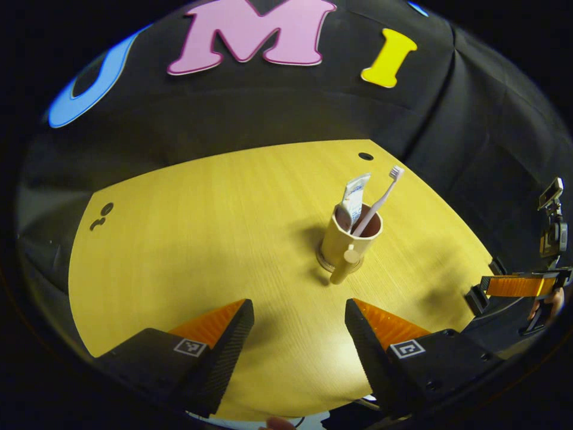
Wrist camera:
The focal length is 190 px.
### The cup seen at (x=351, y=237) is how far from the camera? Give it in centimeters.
I'd estimate 23.7 centimeters.

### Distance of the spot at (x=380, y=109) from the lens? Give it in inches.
The camera is 20.3 inches from the spot at (x=380, y=109).

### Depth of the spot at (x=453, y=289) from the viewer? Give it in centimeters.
The depth is 25.7 centimeters.

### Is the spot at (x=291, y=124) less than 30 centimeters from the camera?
nope

